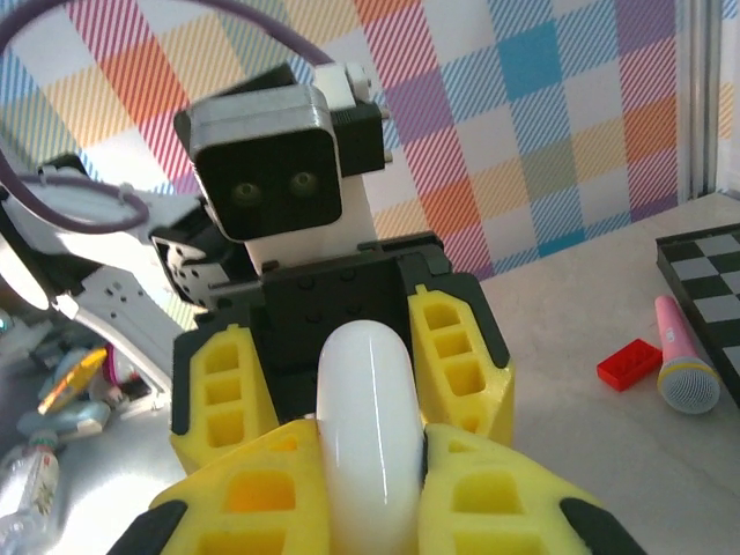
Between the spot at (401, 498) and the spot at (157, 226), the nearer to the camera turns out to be the spot at (401, 498).
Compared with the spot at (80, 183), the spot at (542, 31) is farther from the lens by 289mm.
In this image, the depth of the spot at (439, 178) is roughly 735mm.
